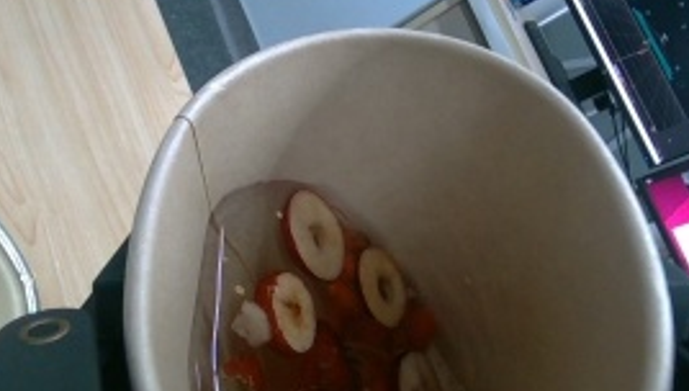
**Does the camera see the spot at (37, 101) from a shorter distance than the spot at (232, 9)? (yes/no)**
yes

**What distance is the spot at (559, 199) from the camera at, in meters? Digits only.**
0.09

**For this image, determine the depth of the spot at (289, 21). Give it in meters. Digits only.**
1.62

